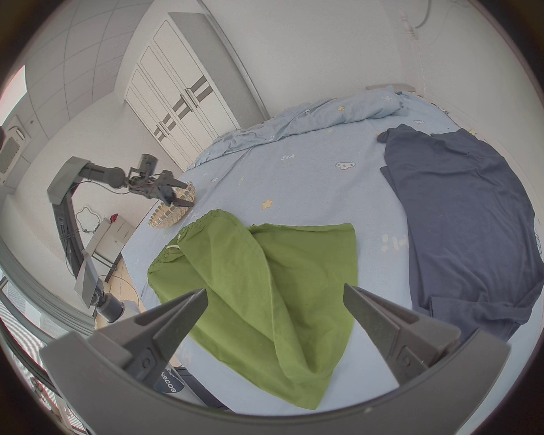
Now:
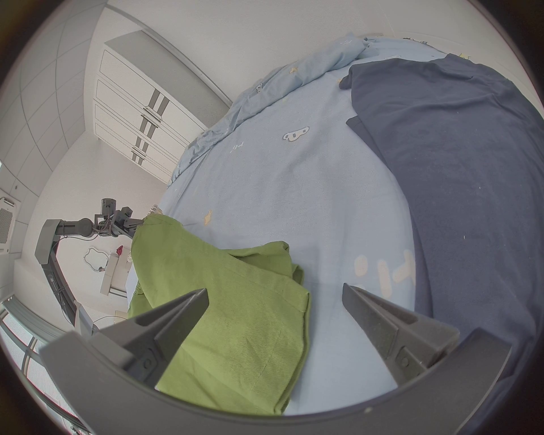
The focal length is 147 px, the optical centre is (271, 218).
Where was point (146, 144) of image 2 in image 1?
[174, 123]
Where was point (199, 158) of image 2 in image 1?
[235, 153]
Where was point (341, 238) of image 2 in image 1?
[375, 227]
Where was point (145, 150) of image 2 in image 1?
[171, 128]
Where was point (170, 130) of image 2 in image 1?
[203, 117]
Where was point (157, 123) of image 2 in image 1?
[193, 108]
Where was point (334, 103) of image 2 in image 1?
[373, 151]
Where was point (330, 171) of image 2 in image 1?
[369, 195]
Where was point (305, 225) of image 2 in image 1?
[356, 219]
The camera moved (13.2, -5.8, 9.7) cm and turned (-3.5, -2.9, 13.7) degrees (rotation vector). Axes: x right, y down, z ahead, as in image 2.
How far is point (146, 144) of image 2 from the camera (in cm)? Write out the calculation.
Match in image 1: (174, 123)
Lens distortion: too large to triangulate
Depth ≈ 135.2 cm
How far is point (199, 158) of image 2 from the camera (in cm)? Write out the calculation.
Match in image 1: (235, 153)
Lens distortion: too large to triangulate
Depth ≈ 75.2 cm
